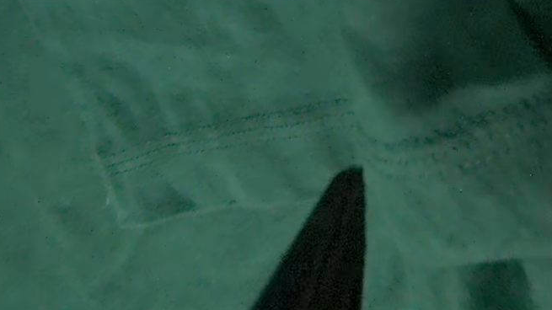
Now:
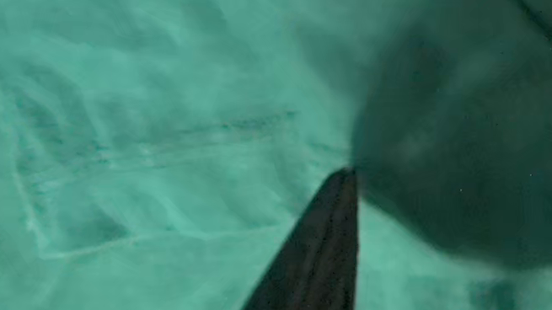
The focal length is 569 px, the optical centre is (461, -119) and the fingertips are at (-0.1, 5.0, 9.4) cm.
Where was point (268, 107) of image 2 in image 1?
[317, 95]
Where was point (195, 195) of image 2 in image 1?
[255, 171]
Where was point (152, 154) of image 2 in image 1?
[216, 137]
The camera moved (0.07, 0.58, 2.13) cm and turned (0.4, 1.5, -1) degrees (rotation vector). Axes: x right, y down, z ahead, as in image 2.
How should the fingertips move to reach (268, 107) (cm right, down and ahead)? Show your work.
Match in image 1: (317, 95)
Lens distortion: small
Without the rotation = (317, 95) rotated by (-0.4, -1.5, 1) degrees = (297, 98)
Disparity in x = 297 - 268 = 29 px
Pixels from centre = 297 - 461 = -164 px
Depth = (focal length × move right - pixels from centre × move ahead) / disparity = (569 × 0.07 - (-164) × 2.13) / 29 = (39.83 - (-349.32)) / 29 = 389.15 / 29 = 13.4 cm
Right of the camera ≈ -4.5 cm
Down from the camera ≈ 5.0 cm
Offset = (right, down, depth) - fingertips = (-4.5, 5.0, 13.4) - (-0.1, 5.0, 9.4) = (-4.4, 0.0, 4.0) cm
Is that point where the fingertips would close? no
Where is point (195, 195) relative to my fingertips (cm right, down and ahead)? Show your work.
Match in image 1: (255, 171)
Lens distortion: small
Without the rotation = (255, 171) rotated by (-0.4, -1.5, 1) degrees = (232, 175)
Disparity in x = 232 - 195 = 37 px
Pixels from centre = 232 - 461 = -229 px
Depth = (focal length × move right - pixels from centre × move ahead) / disparity = (569 × 0.07 - (-229) × 2.13) / 37 = (39.83 - (-487.77)) / 37 = 527.6 / 37 = 14.3 cm
Right of the camera ≈ -6.7 cm
Down from the camera ≈ 7.4 cm
Offset = (right, down, depth) - fingertips = (-6.7, 7.4, 14.3) - (-0.1, 5.0, 9.4) = (-6.6, 2.4, 4.9) cm
Is that point where the fingertips would close? no
